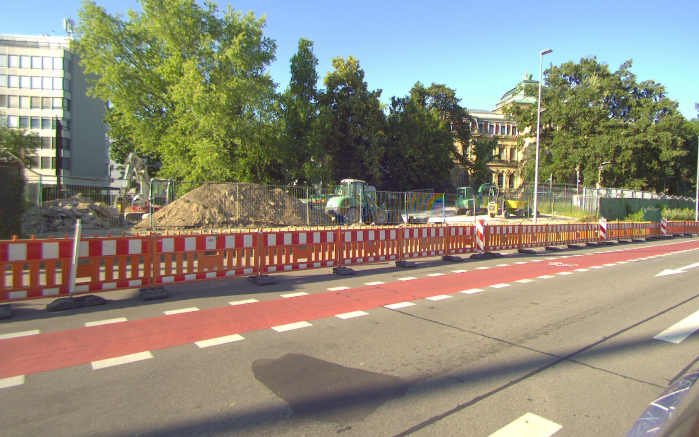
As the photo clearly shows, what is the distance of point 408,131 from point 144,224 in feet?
108

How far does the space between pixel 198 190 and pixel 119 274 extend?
10915 mm

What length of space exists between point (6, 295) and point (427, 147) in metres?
41.7

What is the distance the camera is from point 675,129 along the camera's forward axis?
49957 mm

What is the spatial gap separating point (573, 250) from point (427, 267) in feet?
27.6

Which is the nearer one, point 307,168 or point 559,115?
point 307,168

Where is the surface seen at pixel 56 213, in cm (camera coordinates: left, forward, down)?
(1182, 1574, -21)

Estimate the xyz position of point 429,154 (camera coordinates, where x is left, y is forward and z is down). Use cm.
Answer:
(-894, 4362, -689)

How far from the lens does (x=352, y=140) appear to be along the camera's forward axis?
43.7 meters

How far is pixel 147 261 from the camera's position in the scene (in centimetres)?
990

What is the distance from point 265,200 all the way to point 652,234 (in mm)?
24005

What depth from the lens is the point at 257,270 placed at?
8588 mm

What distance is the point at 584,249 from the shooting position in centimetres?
1596

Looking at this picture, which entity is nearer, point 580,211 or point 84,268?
point 84,268

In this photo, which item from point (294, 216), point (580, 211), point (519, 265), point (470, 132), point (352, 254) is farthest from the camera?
point (470, 132)

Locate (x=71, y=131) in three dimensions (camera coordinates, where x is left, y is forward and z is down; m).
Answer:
(47.71, 66.77, -14.38)

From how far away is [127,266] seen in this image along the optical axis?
928 centimetres

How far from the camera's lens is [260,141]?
215ft

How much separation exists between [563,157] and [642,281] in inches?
2350

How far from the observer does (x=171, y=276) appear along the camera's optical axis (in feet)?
24.4

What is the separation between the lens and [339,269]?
9.64 meters

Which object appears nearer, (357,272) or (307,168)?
(357,272)

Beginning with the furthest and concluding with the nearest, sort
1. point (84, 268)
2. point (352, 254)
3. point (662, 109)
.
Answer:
point (662, 109)
point (352, 254)
point (84, 268)
